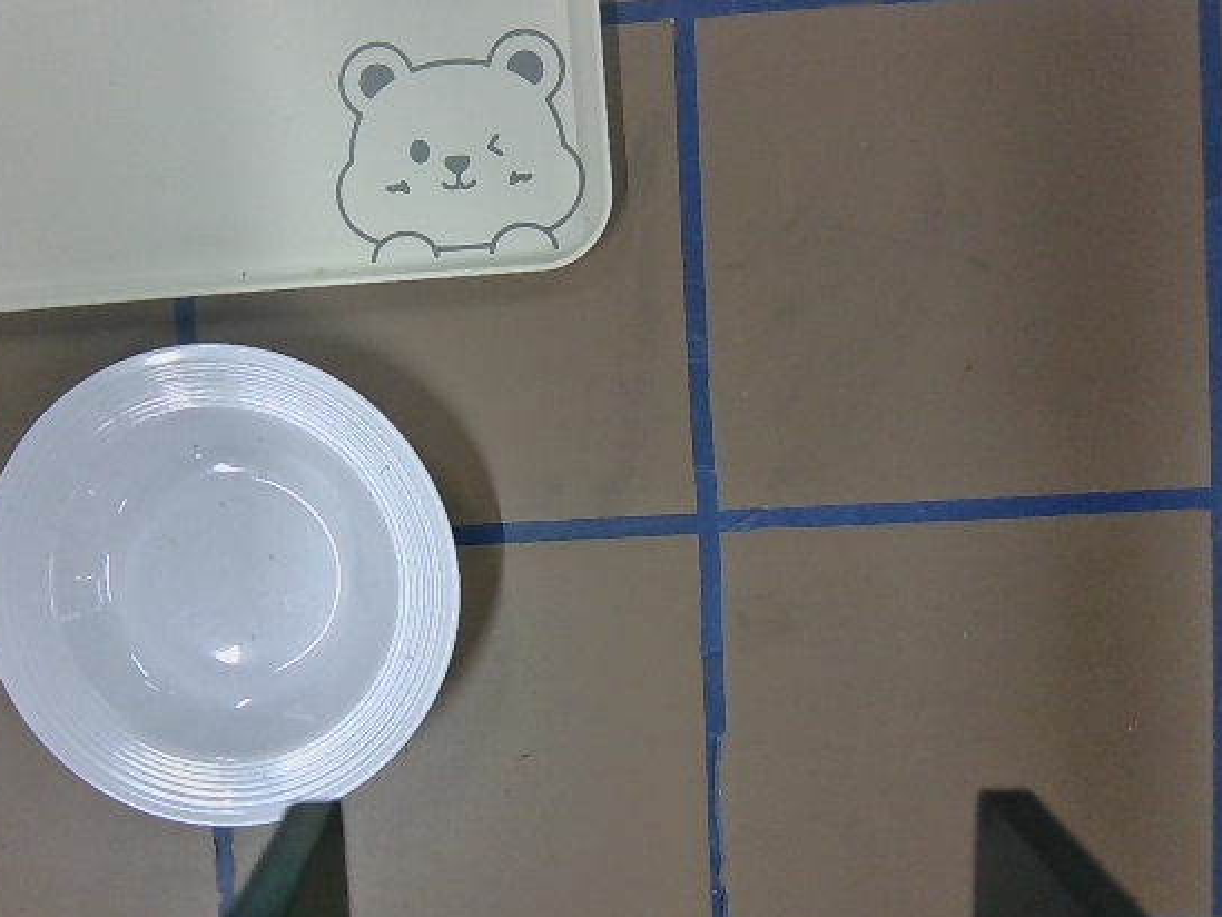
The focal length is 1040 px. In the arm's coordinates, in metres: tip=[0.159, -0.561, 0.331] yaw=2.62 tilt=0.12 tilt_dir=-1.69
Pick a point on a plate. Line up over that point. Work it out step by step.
Plate: pixel (219, 566)
Spot straight below the gripper: (639, 564)
Offset right in the picture ≈ -0.203 m
Offset up in the picture ≈ 0.004 m
Picture right, in the arm's axes = (cos(yaw), sin(yaw)) = (cos(2.62), sin(2.62)) = (-0.867, 0.498)
Picture up, in the arm's axes = (-sin(yaw), cos(yaw)) = (-0.498, -0.867)
Move = offset right × picture right + offset up × picture up = -0.203 × (-0.867, 0.498) + 0.004 × (-0.498, -0.867) = (0.174, -0.105) m
Target = tip + move = (0.159, -0.561) + (0.174, -0.105) = (0.333, -0.666) m
Distance to move = √(0.174² + (-0.105)²) = 0.203 m
Lined up to begin with (within 0.02 m)? 0.203 ≥ 0.02, so no
